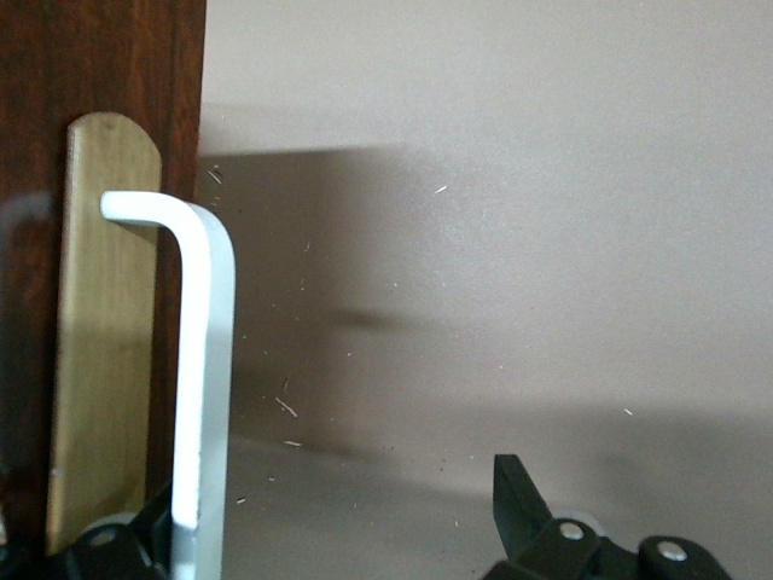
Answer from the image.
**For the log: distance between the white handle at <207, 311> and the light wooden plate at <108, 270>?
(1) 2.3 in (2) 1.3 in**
(2) 1.3 in

